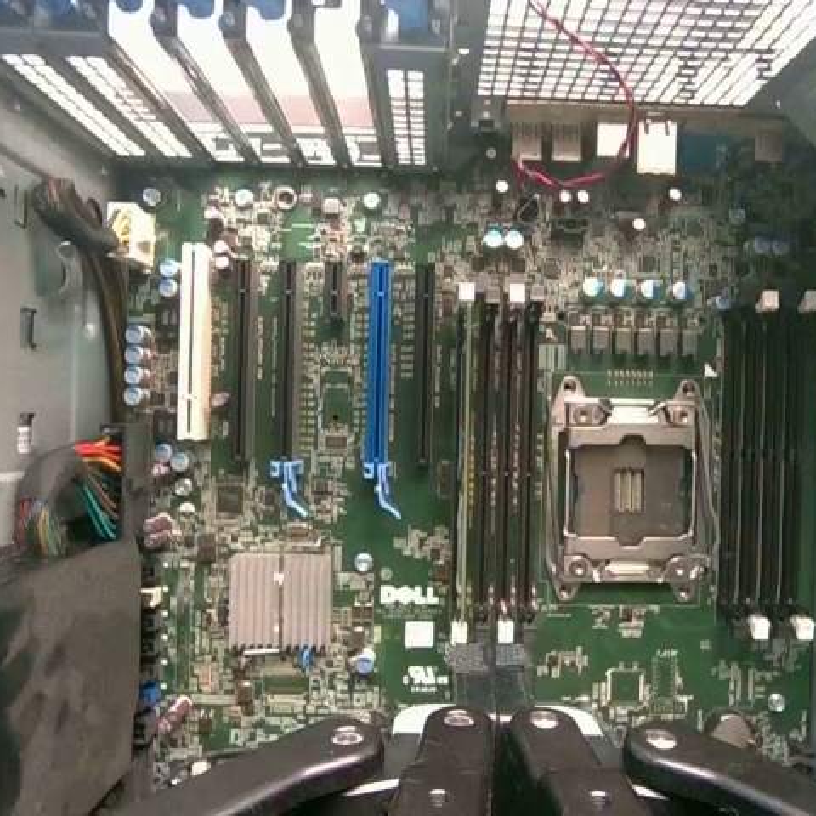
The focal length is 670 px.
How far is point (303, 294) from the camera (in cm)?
30.7
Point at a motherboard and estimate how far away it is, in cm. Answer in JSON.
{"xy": [483, 420], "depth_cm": 30.9}
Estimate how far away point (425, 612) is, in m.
0.310
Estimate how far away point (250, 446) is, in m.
0.302
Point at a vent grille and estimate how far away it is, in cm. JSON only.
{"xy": [684, 51], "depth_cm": 23.7}
